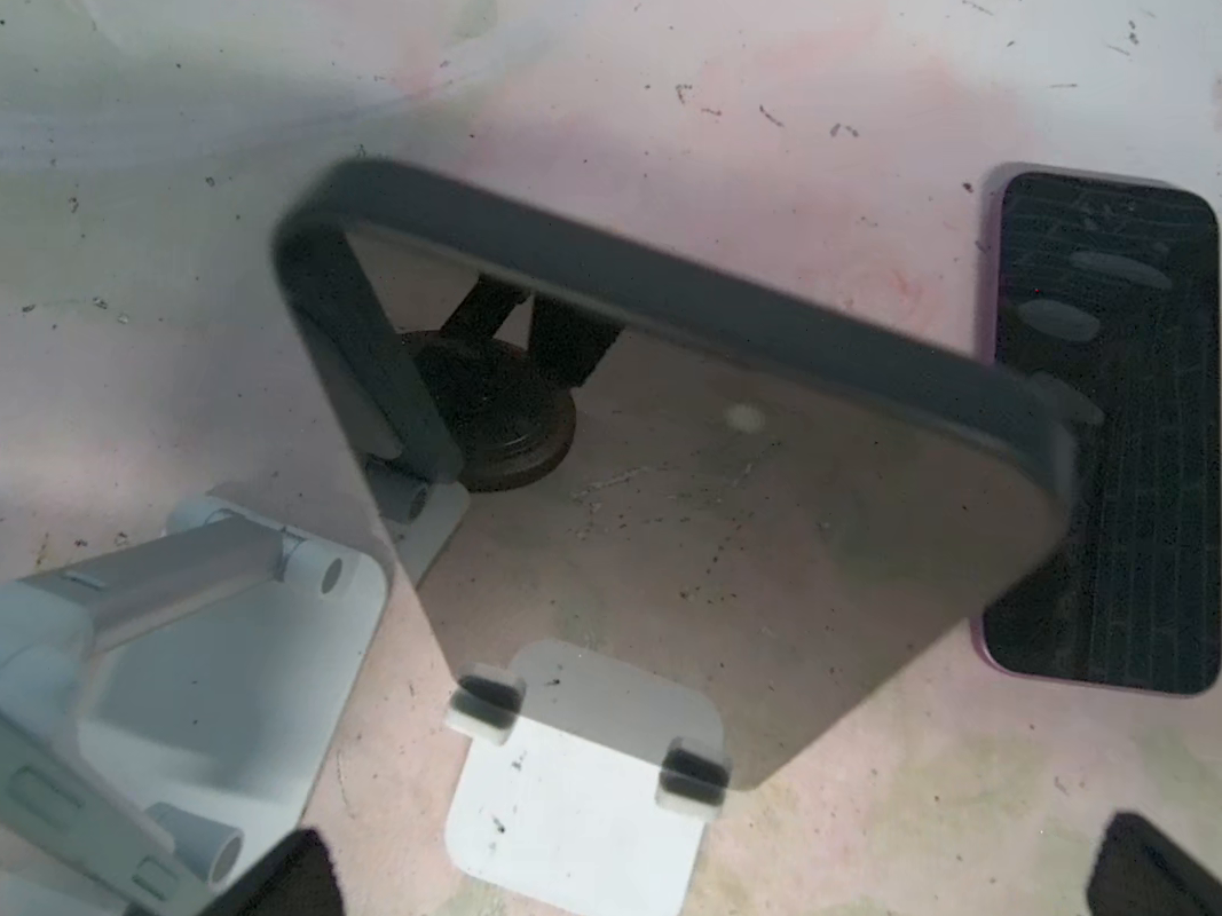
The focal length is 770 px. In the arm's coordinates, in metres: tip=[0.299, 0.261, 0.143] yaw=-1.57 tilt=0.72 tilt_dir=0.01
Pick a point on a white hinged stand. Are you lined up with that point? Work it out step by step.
White hinged stand: at (205, 582)
Going straight down, the gripper lands at: (700, 731)
Gap right in the picture ≈ -0.110 m
Gap up in the picture ≈ 0.037 m
Picture right, in the arm's axes = (cos(yaw), sin(yaw)) = (cos(-1.57), sin(-1.57)) = (0.001, -1.000)
Picture up, in the arm's axes = (-sin(yaw), cos(yaw)) = (1.000, 0.001)
Move = gap right * picture right + gap up * picture up = -0.110 * (0.001, -1.000) + 0.037 * (1.000, 0.001) = (0.037, 0.110) m
Goal = tip + move = (0.299, 0.261) + (0.037, 0.110) = (0.336, 0.371) m
Length of the move = sqrt(0.037^2 + 0.110^2) = 0.116 m
Lined up (within 0.02 m)? 0.116 >= 0.02, so no
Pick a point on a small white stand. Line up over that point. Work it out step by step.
Small white stand: at (576, 854)
Going straight down, the gripper lands at: (700, 731)
Gap right in the picture ≈ -0.033 m
Gap up in the picture ≈ -0.028 m
Picture right, in the arm's axes = (cos(yaw), sin(yaw)) = (cos(-1.57), sin(-1.57)) = (0.001, -1.000)
Picture up, in the arm's axes = (-sin(yaw), cos(yaw)) = (1.000, 0.001)
Move = gap right * picture right + gap up * picture up = -0.033 * (0.001, -1.000) + (-0.028) * (1.000, 0.001) = (-0.028, 0.033) m
Goal = tip + move = (0.299, 0.261) + (-0.028, 0.033) = (0.271, 0.294) m
Length of the move = sqrt((-0.028)^2 + 0.033^2) = 0.043 m
Lined up already (within 0.02 m)? 0.043 >= 0.02, so no
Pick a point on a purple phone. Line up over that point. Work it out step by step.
Purple phone: at (1105, 428)
Going straight down, the gripper lands at: (700, 731)
Gap right in the picture ≈ 0.123 m
Gap up in the picture ≈ 0.081 m
Picture right, in the arm's axes = (cos(yaw), sin(yaw)) = (cos(-1.57), sin(-1.57)) = (0.001, -1.000)
Picture up, in the arm's axes = (-sin(yaw), cos(yaw)) = (1.000, 0.001)
Move = gap right * picture right + gap up * picture up = 0.123 * (0.001, -1.000) + 0.081 * (1.000, 0.001) = (0.081, -0.123) m
Goal = tip + move = (0.299, 0.261) + (0.081, -0.123) = (0.380, 0.138) m
Length of the move = sqrt(0.081^2 + (-0.123)^2) = 0.147 m
Lined up already (within 0.02 m)? 0.147 >= 0.02, so no
